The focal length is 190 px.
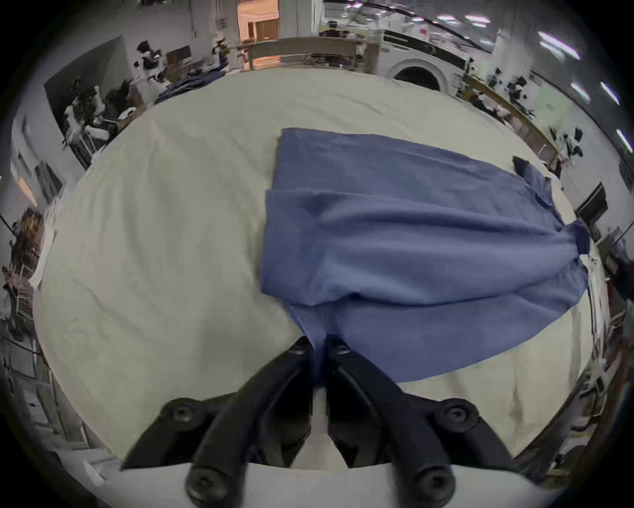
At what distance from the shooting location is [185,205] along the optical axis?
0.15 metres

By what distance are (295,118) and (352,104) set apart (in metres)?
0.13

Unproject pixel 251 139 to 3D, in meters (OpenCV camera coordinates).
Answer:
(-0.082, -0.143, 0.197)

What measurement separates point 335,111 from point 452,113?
390mm

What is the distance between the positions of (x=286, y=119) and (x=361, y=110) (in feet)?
0.44

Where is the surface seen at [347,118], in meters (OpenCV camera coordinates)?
(0.045, -0.202, 0.231)

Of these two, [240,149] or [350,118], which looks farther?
[350,118]

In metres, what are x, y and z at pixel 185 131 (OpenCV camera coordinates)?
(-0.223, -0.208, 0.222)

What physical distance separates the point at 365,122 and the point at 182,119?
0.36m

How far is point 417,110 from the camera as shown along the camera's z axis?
0.949 ft

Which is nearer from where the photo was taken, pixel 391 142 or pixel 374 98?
pixel 391 142

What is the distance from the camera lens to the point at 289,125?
213 millimetres

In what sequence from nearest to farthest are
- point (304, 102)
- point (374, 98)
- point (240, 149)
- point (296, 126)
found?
point (240, 149) < point (296, 126) < point (304, 102) < point (374, 98)

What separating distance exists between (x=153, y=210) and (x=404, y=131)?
0.34 m

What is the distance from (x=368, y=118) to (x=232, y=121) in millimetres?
212

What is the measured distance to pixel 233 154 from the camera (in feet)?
0.60

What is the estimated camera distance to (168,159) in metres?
0.18

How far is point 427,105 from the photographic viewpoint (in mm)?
333

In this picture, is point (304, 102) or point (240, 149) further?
point (304, 102)

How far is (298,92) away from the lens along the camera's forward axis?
0.970ft

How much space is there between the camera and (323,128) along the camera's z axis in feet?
0.69

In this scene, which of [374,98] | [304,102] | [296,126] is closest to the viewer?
[296,126]

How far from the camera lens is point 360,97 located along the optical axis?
11.59 inches
